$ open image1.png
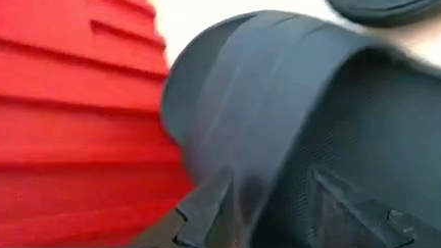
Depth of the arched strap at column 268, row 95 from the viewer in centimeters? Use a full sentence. The arched strap at column 268, row 95 has a depth from the camera of 12.9 centimeters.
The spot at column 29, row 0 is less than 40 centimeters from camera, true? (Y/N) Y
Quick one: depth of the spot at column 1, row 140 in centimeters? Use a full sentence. In this image, the depth of the spot at column 1, row 140 is roughly 13.6 centimeters.
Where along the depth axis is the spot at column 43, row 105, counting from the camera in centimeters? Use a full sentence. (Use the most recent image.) The spot at column 43, row 105 has a depth from the camera of 15.8 centimeters.
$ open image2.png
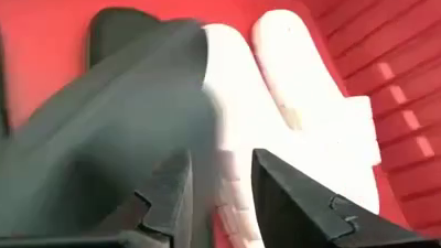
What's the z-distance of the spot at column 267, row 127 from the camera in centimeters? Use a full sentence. Seen from the camera, the spot at column 267, row 127 lies at a depth of 31.0 centimeters.
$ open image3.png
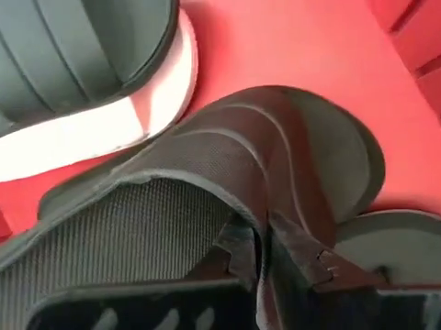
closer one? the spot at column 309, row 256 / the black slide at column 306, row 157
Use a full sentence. Between the spot at column 309, row 256 and the black slide at column 306, row 157, the one closer to the camera is the spot at column 309, row 256.
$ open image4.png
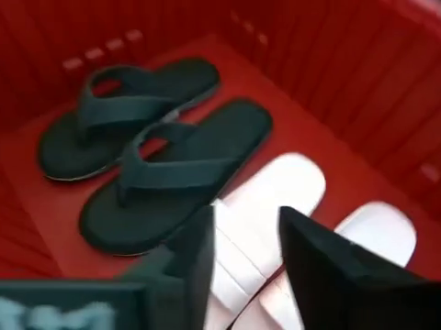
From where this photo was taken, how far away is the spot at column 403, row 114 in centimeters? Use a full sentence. Seen from the camera, the spot at column 403, row 114 lies at a depth of 33.3 centimeters.
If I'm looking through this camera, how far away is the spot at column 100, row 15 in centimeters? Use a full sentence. In camera coordinates, the spot at column 100, row 15 has a depth of 37.2 centimeters.
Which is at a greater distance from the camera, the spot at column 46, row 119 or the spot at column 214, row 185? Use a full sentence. Comparing the spot at column 214, row 185 and the spot at column 46, row 119, the more distant object is the spot at column 46, row 119.
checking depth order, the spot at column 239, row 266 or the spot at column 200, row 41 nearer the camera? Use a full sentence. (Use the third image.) Out of the spot at column 239, row 266 and the spot at column 200, row 41, closest to the camera is the spot at column 239, row 266.
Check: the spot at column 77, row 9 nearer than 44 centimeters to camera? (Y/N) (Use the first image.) Y
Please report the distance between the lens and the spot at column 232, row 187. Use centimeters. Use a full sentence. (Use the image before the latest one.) The camera is separated from the spot at column 232, row 187 by 9.3 centimeters.
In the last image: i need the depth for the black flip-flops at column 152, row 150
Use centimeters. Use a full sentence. The z-distance from the camera to the black flip-flops at column 152, row 150 is 40.1 centimeters.
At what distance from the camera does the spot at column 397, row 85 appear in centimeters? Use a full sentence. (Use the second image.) The distance between the lens and the spot at column 397, row 85 is 43.0 centimeters.
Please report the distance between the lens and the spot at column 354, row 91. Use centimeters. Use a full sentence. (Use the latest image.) The camera sees the spot at column 354, row 91 at a depth of 36.8 centimeters.
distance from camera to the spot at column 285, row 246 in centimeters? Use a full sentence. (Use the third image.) The spot at column 285, row 246 has a depth from the camera of 7.5 centimeters.
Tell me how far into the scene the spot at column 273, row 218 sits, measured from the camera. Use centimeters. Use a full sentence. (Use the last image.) From the look of it, the spot at column 273, row 218 is 32.7 centimeters from the camera.
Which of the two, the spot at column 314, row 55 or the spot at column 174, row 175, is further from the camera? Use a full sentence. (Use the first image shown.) Seen from the camera, of the spot at column 314, row 55 and the spot at column 174, row 175 the further one is the spot at column 174, row 175.
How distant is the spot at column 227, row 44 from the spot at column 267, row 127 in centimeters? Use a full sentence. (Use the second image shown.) Between the spot at column 267, row 127 and the spot at column 227, row 44, the distance is 8.6 centimeters.
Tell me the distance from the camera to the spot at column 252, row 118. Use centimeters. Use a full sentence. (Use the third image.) The depth at the spot at column 252, row 118 is 15.7 centimeters.
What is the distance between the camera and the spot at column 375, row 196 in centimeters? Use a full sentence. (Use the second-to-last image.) The spot at column 375, row 196 has a depth from the camera of 21.4 centimeters.
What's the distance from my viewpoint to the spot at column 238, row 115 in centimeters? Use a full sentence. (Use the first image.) The image puts the spot at column 238, row 115 at a depth of 13.8 centimeters.
